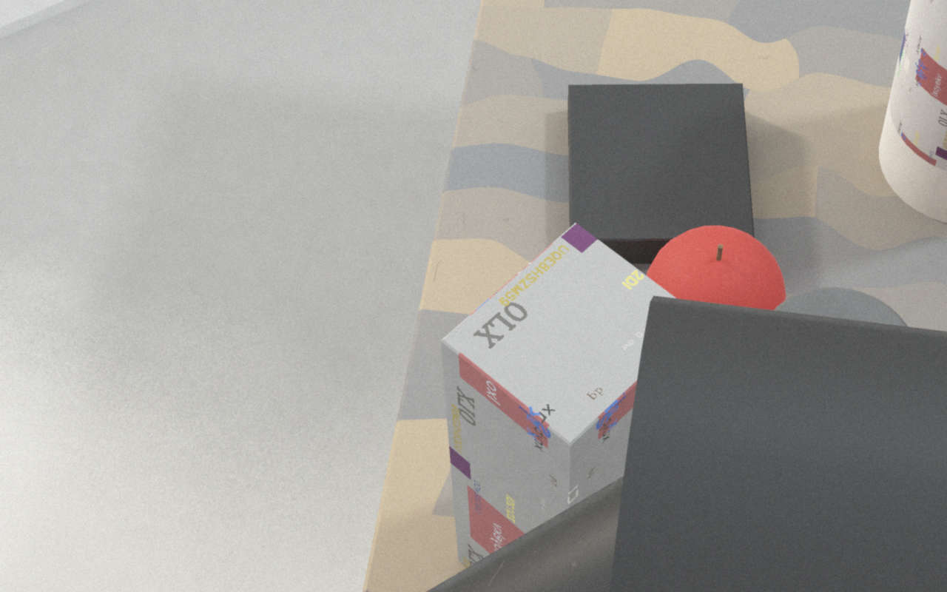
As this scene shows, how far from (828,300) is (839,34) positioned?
293 mm

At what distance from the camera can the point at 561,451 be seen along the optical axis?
29.90 inches

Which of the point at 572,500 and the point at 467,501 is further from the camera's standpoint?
the point at 467,501

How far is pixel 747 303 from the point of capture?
94.4 cm

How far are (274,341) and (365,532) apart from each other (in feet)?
0.71

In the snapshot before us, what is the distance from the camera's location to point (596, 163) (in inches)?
40.71

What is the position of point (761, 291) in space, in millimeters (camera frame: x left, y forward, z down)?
(-135, 948, -2)

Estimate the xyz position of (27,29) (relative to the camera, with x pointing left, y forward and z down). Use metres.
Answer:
(0.460, 2.086, -0.275)

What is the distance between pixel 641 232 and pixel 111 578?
869 millimetres

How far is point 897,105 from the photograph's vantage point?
1008 mm

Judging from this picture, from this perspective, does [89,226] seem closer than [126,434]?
No

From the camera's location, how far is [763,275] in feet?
3.12

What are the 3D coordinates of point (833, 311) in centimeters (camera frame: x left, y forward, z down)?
(-15.2, 85.3, 0.7)

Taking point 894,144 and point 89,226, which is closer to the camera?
point 894,144

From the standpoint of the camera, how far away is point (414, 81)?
2.03 meters

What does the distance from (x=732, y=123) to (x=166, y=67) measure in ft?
3.64

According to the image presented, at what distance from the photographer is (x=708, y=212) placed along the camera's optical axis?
1.01 metres

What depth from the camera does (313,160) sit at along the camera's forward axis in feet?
6.49

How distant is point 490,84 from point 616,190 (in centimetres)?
11.2

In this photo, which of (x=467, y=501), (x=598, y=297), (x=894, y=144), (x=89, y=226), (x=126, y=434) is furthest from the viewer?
(x=89, y=226)

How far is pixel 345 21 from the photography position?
2.08 meters

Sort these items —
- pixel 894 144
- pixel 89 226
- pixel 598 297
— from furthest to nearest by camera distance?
pixel 89 226
pixel 894 144
pixel 598 297

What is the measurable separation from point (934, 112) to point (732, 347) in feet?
1.96
